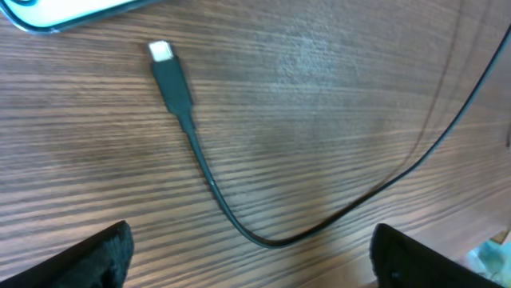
In the gripper frame, what is the left/right and up/down move toward the phone at 40,16? Tell me briefly.

Move 6.8 cm left and 7.3 cm up.

Give the along-axis distance from the fingertip plane to the phone at 40,16. Tell me briefly.

Around 2.0 cm forward.

